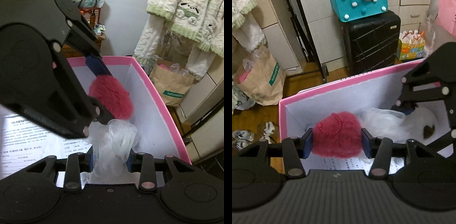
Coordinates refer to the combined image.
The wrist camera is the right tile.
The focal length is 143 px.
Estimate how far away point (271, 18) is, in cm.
78.1
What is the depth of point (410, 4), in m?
0.80
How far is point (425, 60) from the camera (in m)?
0.12
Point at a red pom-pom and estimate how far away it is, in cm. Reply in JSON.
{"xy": [336, 135], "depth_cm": 13.3}
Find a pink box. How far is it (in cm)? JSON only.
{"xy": [289, 104], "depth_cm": 17.1}
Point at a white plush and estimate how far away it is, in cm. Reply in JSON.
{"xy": [427, 121], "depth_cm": 15.1}
